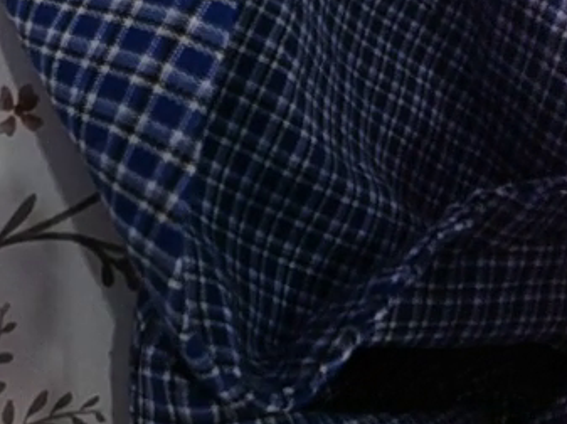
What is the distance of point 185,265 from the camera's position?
86 millimetres

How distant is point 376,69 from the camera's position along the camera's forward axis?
0.139m

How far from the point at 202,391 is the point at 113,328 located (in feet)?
0.097

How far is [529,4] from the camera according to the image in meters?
0.120

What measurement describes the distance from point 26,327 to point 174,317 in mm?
34

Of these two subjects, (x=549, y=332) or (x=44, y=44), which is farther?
(x=549, y=332)

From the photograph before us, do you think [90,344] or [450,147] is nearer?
[90,344]

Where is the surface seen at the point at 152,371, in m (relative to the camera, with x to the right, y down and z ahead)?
(-0.022, 0.027, 0.094)

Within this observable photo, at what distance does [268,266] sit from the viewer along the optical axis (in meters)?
0.118

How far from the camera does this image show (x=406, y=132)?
0.143m

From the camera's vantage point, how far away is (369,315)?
0.106 metres

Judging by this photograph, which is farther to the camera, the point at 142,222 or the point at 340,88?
the point at 340,88

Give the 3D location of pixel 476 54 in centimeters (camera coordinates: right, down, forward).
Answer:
(4.9, -3.8, 13.4)

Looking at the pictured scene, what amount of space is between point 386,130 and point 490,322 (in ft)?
0.172

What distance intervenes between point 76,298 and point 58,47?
0.049 metres

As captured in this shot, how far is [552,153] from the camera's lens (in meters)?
0.130

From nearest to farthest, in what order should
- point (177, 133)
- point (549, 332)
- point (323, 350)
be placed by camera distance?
point (177, 133), point (323, 350), point (549, 332)

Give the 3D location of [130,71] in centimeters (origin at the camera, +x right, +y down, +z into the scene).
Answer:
(-2.3, -2.1, 8.2)

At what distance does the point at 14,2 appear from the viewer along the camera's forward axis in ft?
0.290

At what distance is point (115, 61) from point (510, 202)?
0.089m

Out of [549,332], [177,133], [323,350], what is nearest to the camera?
[177,133]

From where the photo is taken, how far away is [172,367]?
9.2cm
